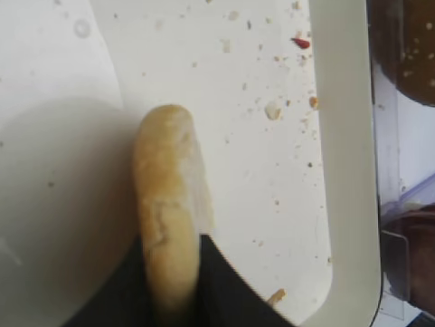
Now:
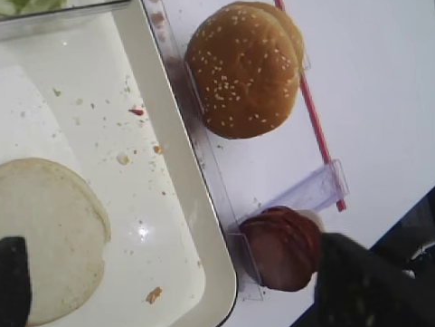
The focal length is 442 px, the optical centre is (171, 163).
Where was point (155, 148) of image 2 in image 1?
[311, 100]
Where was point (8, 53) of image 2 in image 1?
out of view
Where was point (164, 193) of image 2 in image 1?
[310, 165]
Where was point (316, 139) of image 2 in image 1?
out of view
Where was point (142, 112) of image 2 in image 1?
[307, 45]
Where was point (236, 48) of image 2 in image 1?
out of view
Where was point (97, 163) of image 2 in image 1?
[241, 114]
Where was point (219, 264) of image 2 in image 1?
[359, 269]
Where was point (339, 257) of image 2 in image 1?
on the gripper
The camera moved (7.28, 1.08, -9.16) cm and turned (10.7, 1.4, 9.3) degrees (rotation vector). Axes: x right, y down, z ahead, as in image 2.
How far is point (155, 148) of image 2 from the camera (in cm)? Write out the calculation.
Match in image 1: (311, 100)
Lens distortion: small
With the camera's turn undone = (311, 100) rotated by (-10.7, -1.4, -9.3) degrees = (292, 162)
Shift in x = 292 - 155 = 137 px
Pixels from centre = 292 - 171 = 121 px
Depth = (focal length × move right - pixels from centre × move ahead) / shift = (442 × 7.28 - 121 × (-9.16)) / 137 = (3217.76 - (-1108.36)) / 137 = 4326.12 / 137 = 31.6 cm
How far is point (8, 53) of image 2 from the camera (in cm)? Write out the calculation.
Match in image 1: out of view, so can't triangulate
Depth ≈ 26.0 cm
